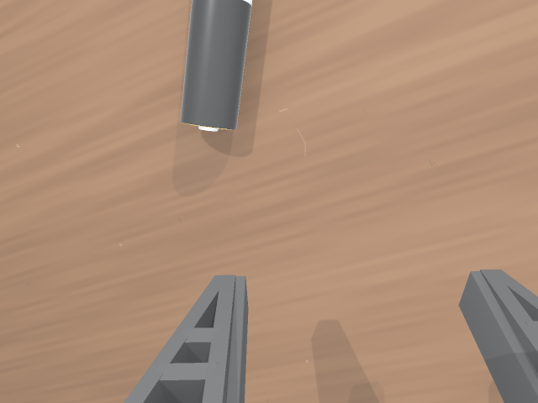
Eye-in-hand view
In the left-right direction, how far is the battery from the fingers (metres)?
About 0.036m left, I think.
Measure how far the point at (23, 279) is from the gripper's fingertips. Answer in metres.
It measures 0.148m.
how far left or right do the fingers have to go to be in line with the point at (57, 389)
Answer in metres.
That's 0.112m left.
Figure out whether the point at (517, 211) lies left or right of the hand.
The answer is right.
Determine the axial distance between the fingertips and the battery. Answer in metres.
0.057m along the approach axis.
